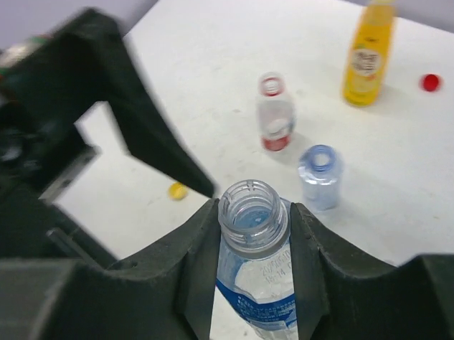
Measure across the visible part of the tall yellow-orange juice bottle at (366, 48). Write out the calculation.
True size ≈ 5.6 cm
Edges: (351, 45), (388, 53)
Apparent size = √((388 − 351)² + (53 − 45)²) = 38 px
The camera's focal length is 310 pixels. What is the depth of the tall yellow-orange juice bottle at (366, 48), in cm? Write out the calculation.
Depth = focal length × true size / apparent size = 310 × 5.6 / 38 = 45.7 cm
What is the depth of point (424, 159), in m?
0.513
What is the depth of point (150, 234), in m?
0.545
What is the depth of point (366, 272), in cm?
6.6
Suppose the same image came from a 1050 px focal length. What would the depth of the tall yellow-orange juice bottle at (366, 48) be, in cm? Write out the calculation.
Depth = focal length × true size / apparent size = 1050 × 5.6 / 38 = 154.7 cm
